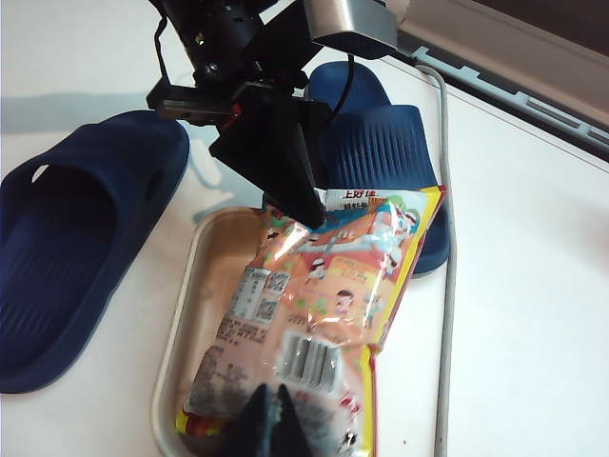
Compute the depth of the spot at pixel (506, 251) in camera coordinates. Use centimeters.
40.7
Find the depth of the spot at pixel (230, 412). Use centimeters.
24.0
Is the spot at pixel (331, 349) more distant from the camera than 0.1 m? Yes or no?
Yes.
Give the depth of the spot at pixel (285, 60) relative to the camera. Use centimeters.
26.6
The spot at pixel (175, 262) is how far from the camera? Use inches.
15.0
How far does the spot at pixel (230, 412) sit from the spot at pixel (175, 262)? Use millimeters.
176
